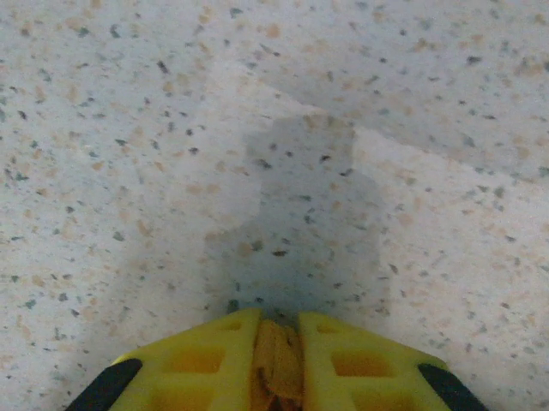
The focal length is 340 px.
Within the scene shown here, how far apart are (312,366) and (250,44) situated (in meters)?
0.076

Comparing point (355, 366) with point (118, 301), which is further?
point (118, 301)

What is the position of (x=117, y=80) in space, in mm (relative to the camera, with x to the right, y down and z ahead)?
(-42, -33, 88)

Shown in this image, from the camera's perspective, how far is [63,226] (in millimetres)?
95

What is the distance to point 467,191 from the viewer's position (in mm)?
86

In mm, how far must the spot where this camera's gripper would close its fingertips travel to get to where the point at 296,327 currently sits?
5

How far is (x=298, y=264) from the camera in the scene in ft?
0.303

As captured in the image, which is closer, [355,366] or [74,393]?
[355,366]

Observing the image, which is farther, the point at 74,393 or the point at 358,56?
the point at 74,393

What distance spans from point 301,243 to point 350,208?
0.016m

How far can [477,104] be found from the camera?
0.083 meters

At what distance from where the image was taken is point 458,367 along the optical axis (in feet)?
0.308

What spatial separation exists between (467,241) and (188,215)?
0.075 meters

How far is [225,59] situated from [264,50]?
0.034ft

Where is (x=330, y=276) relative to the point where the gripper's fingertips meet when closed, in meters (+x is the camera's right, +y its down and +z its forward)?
(0.014, -0.015, -0.001)

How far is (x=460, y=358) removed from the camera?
0.093 metres

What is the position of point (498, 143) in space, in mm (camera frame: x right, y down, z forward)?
(57, -16, 84)

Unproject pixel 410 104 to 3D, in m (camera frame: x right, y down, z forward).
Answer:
(0.034, -0.025, 0.084)

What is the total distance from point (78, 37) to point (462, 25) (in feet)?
0.320

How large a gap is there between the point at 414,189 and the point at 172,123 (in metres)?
0.066

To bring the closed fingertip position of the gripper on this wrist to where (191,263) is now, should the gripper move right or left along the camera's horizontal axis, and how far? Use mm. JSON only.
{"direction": "left", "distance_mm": 25}

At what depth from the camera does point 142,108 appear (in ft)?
0.290

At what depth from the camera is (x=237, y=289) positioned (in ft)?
0.310

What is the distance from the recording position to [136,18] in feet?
0.279

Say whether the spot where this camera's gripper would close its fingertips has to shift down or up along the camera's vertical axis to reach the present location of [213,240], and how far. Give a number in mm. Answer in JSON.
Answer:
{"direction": "up", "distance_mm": 24}
